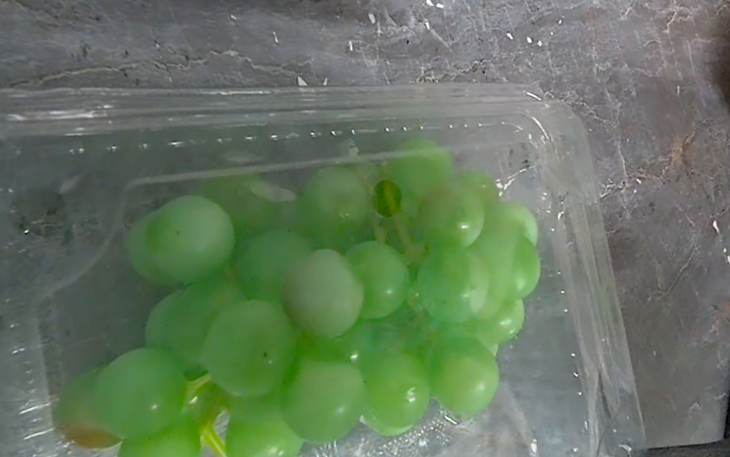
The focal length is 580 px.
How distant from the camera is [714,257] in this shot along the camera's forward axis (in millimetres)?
336

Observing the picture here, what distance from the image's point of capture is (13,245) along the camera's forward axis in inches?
6.37

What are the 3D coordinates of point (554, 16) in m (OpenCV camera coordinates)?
(0.097, -0.102, 0.280)

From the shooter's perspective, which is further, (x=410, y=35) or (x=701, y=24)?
(x=701, y=24)

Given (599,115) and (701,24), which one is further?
(701,24)

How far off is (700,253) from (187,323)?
30.7 centimetres

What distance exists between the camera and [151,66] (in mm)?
182

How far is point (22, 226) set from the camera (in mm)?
163

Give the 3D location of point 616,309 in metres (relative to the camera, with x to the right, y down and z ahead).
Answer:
(0.130, 0.038, 0.283)

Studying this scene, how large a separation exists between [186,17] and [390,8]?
0.261 feet

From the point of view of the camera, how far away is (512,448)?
0.24 metres

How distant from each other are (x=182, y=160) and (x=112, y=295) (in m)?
0.04

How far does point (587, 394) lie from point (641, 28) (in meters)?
0.20

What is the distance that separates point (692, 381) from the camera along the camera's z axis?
0.31 m

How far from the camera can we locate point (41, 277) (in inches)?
6.45

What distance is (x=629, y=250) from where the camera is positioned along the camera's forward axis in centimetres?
29.3

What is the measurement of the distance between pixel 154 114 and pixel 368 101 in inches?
2.94

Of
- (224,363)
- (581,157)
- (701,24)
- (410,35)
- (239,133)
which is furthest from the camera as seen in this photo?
(701,24)

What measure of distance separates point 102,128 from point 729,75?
15.34 inches

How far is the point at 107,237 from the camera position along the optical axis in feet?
0.56

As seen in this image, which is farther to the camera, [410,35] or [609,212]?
[609,212]

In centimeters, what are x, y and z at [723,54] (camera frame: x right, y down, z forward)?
(25.2, -11.5, 37.0)

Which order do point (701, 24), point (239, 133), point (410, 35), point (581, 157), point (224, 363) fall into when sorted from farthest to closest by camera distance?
point (701, 24) > point (581, 157) > point (410, 35) > point (239, 133) > point (224, 363)
